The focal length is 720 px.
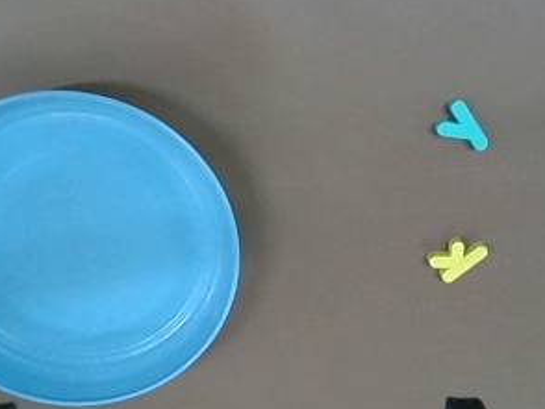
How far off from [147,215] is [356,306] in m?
0.145

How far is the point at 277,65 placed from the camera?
1.354ft

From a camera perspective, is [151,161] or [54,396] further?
[54,396]

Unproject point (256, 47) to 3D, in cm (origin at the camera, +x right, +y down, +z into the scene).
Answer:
(-0.9, -9.1, 40.9)

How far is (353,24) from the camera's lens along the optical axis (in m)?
0.406

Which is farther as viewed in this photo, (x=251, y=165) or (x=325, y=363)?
(x=325, y=363)

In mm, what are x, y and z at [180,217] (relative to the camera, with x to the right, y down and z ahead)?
(-55, 7, 437)

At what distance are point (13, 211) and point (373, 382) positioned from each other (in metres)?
0.255

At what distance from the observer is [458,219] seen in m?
0.450

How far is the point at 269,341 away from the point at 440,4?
0.236 metres

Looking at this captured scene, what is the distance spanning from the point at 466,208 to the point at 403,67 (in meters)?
0.099

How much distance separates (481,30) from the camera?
1.346 feet

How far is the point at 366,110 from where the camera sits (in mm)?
424

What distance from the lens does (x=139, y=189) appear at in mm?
430

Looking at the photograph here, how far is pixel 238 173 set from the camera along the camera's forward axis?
43.4cm

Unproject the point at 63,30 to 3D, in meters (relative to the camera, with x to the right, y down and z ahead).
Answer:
(-0.118, -0.099, 0.401)

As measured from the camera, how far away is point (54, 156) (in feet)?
1.382

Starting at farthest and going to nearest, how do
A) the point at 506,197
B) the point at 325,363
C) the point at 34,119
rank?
the point at 325,363 > the point at 506,197 > the point at 34,119

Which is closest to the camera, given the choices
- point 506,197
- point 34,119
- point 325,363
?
point 34,119

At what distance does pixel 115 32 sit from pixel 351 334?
240mm

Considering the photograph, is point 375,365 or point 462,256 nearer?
point 462,256

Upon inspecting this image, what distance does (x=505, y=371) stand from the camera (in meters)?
0.488

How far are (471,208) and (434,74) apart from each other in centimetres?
8.9
